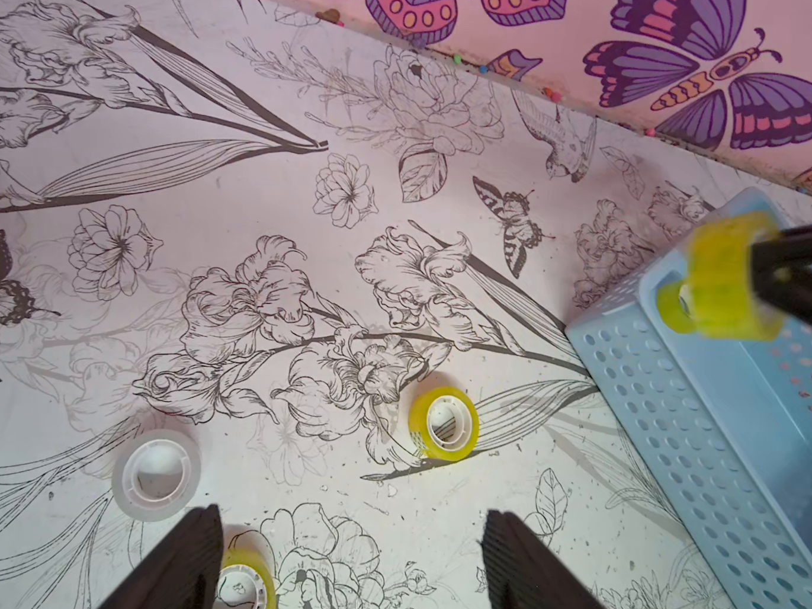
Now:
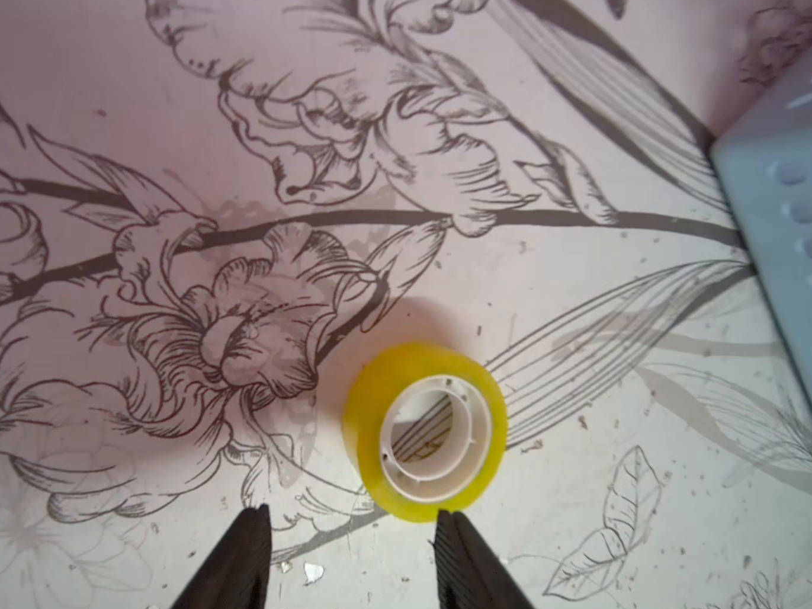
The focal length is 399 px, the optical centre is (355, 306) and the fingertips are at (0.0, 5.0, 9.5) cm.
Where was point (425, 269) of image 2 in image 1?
[443, 360]
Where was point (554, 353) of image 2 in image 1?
[501, 409]
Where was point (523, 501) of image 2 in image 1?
[491, 483]
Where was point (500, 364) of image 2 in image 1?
[477, 408]
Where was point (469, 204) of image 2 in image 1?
[460, 338]
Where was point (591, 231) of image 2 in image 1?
[514, 357]
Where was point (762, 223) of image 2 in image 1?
[593, 364]
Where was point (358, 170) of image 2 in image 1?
[418, 320]
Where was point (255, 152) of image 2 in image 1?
[383, 308]
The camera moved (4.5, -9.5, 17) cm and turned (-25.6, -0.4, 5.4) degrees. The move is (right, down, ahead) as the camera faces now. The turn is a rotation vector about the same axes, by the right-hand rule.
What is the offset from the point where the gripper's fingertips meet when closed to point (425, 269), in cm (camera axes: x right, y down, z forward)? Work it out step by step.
Same point in image 1: (443, 360)
Lens distortion: small, but non-square pixels can throw off triangulation
Depth: about 12.8 cm
Right of the camera = (x - centre x) * depth / focal length = (425 - 355) * 12.8 / 399 = 2.2 cm
Down from the camera = (y - centre y) * depth / focal length = (269 - 306) * 12.8 / 399 = -1.2 cm
Offset = (right, down, depth) - fingertips = (2.2, -1.2, 12.8) - (0.0, 5.0, 9.5) = (2.2, -6.2, 3.3) cm
Between the fingers? no
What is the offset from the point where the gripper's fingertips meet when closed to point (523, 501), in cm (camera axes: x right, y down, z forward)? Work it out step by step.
Same point in image 1: (491, 483)
Lens distortion: small
Corrected for the turn = (491, 483) rotated by (25.6, 0.4, -5.4) degrees = (490, 282)
Shift in y = 282 - 501 = -219 px
Pixels from centre = 282 - 306 = -24 px
Depth = (focal length * move down - pixels from centre * move ahead) / shift = (399 * (-9.5) - (-24) * 17) / (-219) = (-3790.5 - (-408)) / (-219) = -3382.5 / (-219) = 15.4 cm
Right of the camera: about 6.5 cm
Down from the camera: about 7.1 cm
Offset = (right, down, depth) - fingertips = (6.5, 7.1, 15.4) - (0.0, 5.0, 9.5) = (6.5, 2.1, 5.9) cm
Between the fingers? no
